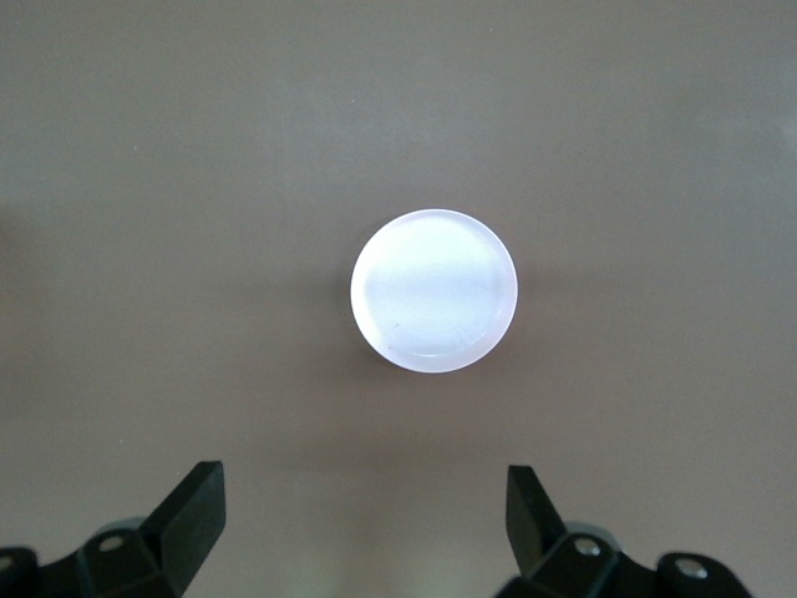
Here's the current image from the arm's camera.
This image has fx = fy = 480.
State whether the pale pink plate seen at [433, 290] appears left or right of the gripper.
right
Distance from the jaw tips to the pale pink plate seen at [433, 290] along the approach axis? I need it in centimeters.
about 38.8 centimeters
